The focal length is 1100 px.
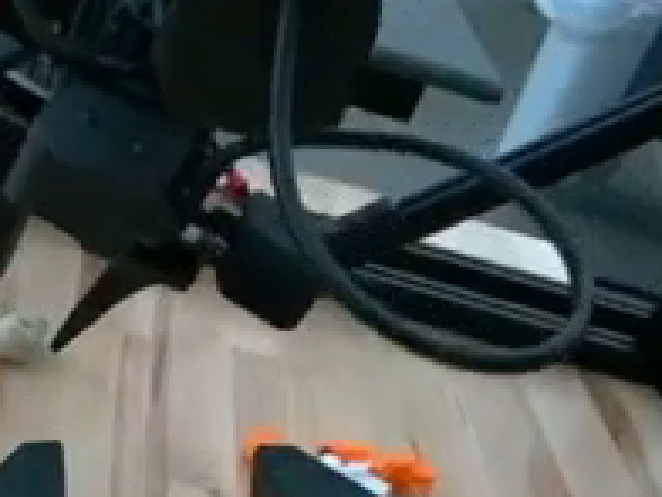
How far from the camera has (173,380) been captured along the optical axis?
21.13 inches

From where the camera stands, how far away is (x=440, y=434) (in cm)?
59.1

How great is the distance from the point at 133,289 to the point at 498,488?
229mm

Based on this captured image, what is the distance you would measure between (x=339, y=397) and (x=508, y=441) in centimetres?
9.4

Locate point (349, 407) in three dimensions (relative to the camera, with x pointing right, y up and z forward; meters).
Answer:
(0.007, -0.082, 0.580)

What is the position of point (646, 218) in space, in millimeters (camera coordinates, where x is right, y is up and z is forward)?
(932, 87, 3692)

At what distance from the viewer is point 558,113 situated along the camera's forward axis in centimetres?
359.8

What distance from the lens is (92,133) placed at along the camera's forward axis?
1.168ft

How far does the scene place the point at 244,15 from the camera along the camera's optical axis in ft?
1.019

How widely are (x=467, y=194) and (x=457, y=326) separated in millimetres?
86

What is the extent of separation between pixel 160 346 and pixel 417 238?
0.181m

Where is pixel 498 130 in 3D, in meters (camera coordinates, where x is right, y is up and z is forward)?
(0.520, 0.386, 3.871)

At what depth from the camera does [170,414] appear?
0.514 m

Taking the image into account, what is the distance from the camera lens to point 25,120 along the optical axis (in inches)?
16.24

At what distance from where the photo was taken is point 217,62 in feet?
1.032

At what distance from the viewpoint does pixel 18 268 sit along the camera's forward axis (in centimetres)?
57.3
